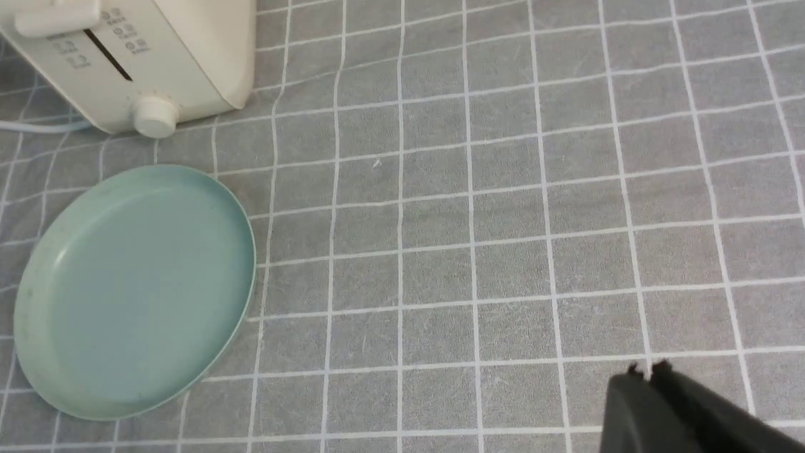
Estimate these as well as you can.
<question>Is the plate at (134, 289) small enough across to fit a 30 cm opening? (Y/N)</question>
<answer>Y</answer>
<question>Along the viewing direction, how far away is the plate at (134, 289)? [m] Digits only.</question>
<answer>0.480</answer>
